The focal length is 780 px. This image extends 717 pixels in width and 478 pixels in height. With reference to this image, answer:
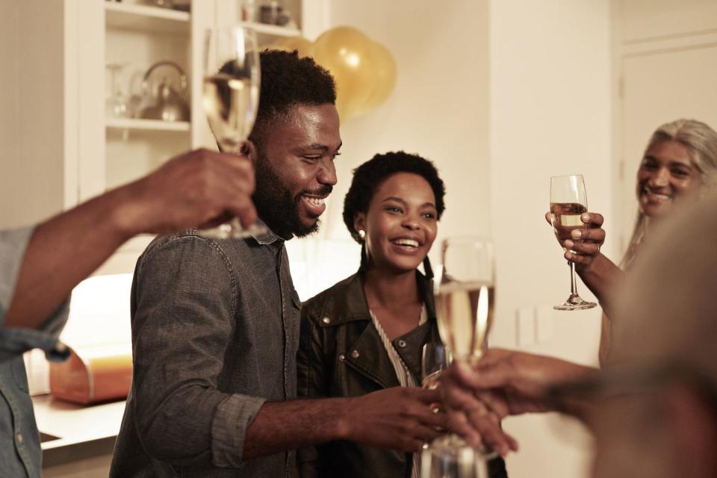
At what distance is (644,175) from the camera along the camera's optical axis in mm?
2311

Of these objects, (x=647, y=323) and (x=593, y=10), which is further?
(x=593, y=10)

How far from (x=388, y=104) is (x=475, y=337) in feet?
8.21

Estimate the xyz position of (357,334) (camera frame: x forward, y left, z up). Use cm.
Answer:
(187, 0, -23)

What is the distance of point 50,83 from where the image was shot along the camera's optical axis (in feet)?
8.80

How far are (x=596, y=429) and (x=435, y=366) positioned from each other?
0.74 meters

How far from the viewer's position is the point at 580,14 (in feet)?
11.2

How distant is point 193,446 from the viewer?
3.73ft

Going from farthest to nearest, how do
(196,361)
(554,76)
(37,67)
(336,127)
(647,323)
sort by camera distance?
(554,76)
(37,67)
(336,127)
(196,361)
(647,323)

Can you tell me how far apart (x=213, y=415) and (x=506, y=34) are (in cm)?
227

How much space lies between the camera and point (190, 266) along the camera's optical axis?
122 centimetres

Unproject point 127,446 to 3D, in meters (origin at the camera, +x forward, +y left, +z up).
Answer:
(1.37, 0.41, -0.36)

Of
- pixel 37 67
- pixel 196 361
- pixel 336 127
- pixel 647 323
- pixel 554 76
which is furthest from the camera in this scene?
pixel 554 76

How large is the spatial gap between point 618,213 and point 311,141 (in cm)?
244

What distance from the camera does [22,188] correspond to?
9.06 ft

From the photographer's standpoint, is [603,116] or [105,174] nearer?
[105,174]

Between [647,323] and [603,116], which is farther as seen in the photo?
[603,116]

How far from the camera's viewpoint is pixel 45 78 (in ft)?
8.86

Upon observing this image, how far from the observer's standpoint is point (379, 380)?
1775mm

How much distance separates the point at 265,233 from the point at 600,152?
2467 mm

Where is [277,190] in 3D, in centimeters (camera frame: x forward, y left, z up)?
(147, 15, 9)

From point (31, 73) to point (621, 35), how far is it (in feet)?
8.25

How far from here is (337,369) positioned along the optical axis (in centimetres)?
181
